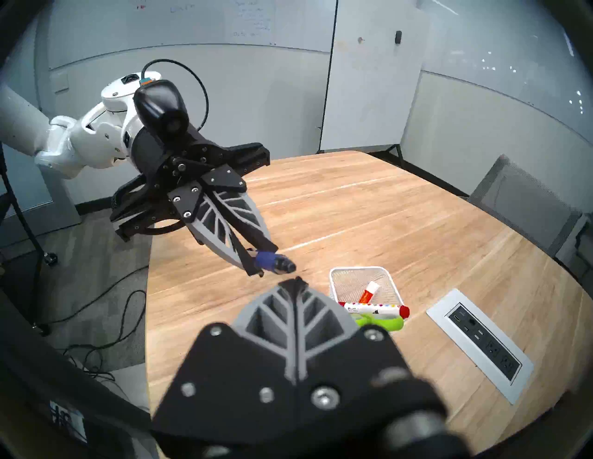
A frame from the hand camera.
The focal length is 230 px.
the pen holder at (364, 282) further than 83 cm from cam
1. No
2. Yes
1. No
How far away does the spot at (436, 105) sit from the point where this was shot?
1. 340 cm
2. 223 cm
2. 223 cm
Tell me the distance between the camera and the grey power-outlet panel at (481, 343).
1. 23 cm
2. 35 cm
2. 35 cm
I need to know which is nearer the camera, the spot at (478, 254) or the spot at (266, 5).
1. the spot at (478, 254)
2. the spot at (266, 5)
1. the spot at (478, 254)
